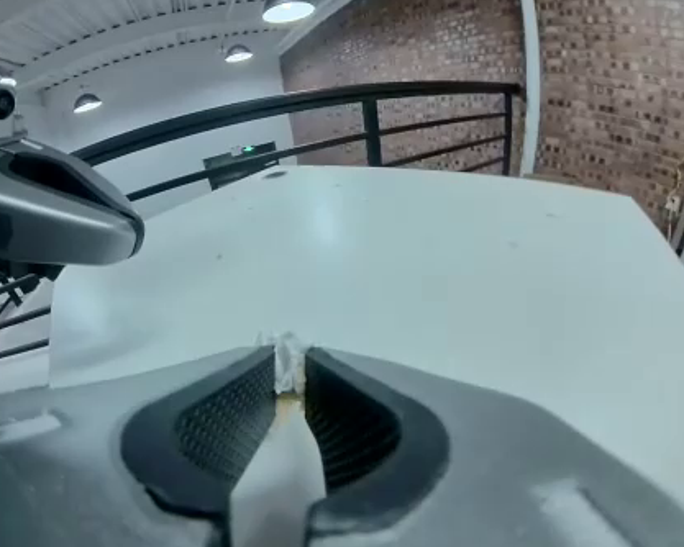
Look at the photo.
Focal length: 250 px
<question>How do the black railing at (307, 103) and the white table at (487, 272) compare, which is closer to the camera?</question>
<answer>The white table</answer>
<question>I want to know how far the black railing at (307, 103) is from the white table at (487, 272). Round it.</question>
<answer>About 98 centimeters</answer>
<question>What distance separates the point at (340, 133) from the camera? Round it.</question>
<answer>About 403 centimeters</answer>
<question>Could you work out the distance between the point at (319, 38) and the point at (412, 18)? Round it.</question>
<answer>About 217 centimeters</answer>
